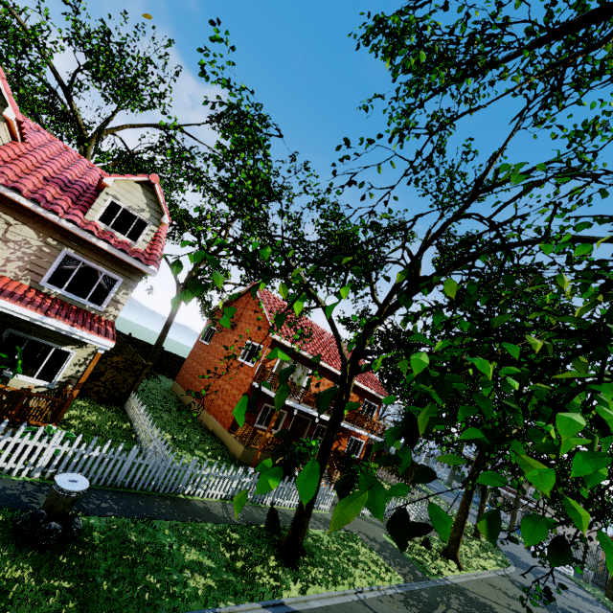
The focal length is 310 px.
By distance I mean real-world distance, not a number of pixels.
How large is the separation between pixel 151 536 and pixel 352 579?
6.83m

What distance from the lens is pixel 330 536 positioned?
12.3 m

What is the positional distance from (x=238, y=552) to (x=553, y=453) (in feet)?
32.9

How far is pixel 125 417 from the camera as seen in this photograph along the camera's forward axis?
14.5 metres

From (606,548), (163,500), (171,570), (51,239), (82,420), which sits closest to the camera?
(606,548)

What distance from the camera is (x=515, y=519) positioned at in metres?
35.8

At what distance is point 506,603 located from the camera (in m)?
14.2

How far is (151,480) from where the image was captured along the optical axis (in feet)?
32.8

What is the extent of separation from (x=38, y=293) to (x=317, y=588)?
12.4 m

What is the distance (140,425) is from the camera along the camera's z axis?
14.0 m

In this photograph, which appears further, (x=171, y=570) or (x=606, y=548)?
(x=171, y=570)

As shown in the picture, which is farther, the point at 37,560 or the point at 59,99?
the point at 59,99

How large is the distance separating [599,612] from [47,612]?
31.3 meters

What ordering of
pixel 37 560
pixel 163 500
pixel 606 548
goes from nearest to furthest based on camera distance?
pixel 606 548
pixel 37 560
pixel 163 500

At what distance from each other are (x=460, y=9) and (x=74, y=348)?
13.5 metres

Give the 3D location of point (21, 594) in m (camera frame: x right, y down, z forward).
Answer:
(-4.59, 4.64, 4.94)

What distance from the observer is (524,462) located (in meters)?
1.03

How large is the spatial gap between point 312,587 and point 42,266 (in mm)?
12946

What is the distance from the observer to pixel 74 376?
35.8 feet

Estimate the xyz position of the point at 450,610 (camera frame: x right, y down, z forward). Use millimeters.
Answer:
(5254, 11085, 11172)

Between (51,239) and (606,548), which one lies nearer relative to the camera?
(606,548)

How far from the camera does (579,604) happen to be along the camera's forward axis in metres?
19.5

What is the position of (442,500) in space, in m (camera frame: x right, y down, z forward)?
(15.92, 22.62, 35.75)
